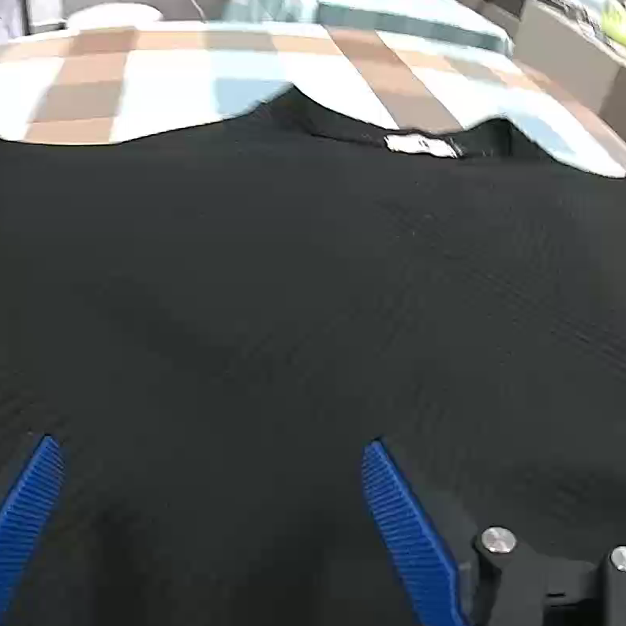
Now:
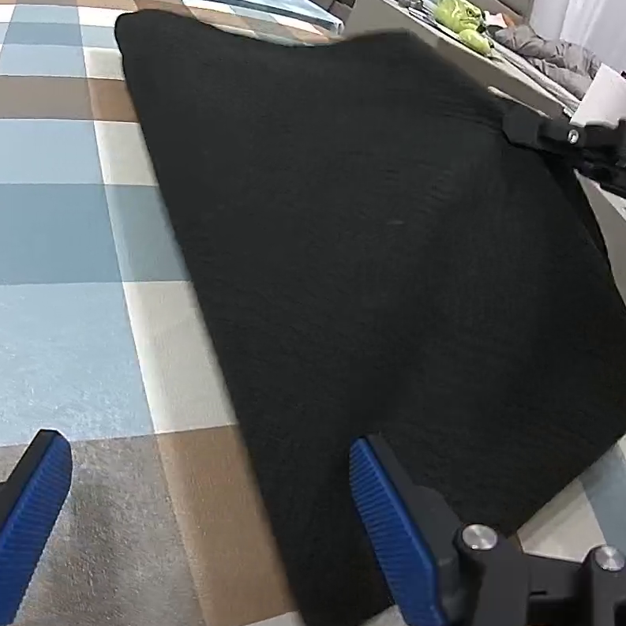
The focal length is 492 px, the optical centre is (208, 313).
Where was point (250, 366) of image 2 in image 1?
hidden
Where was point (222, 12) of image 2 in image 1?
[427, 55]
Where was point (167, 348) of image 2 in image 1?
hidden
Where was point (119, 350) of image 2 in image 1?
hidden
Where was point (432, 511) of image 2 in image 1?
on the gripper
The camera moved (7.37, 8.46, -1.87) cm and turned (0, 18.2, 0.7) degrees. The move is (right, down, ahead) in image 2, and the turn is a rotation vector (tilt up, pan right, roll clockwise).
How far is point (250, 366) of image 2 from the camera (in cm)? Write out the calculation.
Match in image 1: hidden, so can't triangulate
Depth: about 19.4 cm
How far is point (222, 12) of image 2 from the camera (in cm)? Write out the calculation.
Match in image 1: (427, 55)
Lens distortion: too large to triangulate
Depth: about 58.4 cm
